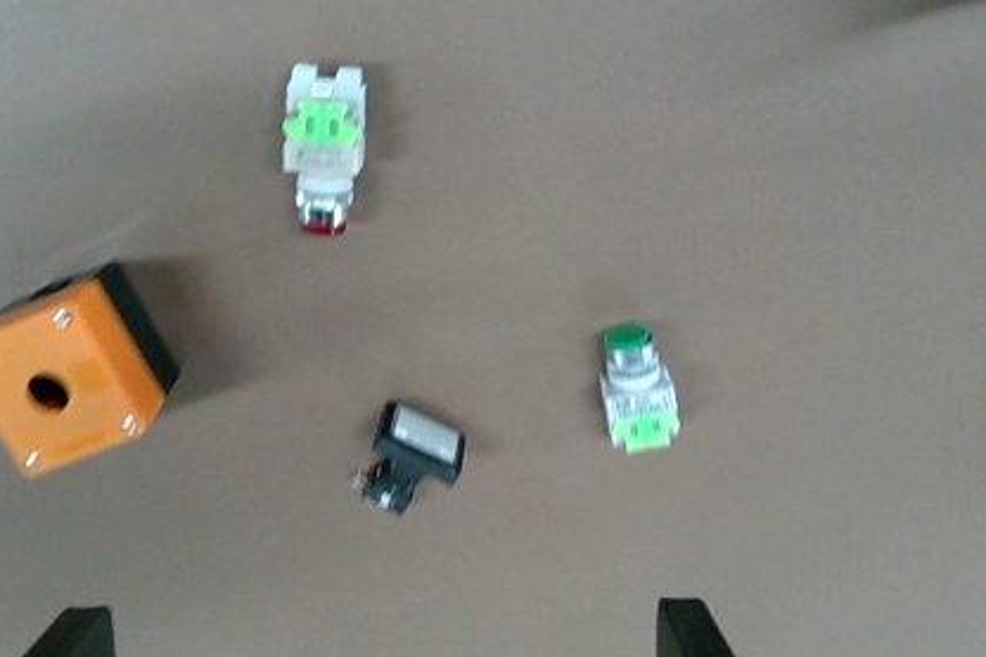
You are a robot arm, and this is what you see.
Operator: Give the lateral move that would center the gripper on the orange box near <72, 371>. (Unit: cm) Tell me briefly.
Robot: 17.5cm left.
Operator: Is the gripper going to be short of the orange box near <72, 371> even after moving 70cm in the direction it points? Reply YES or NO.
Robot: NO
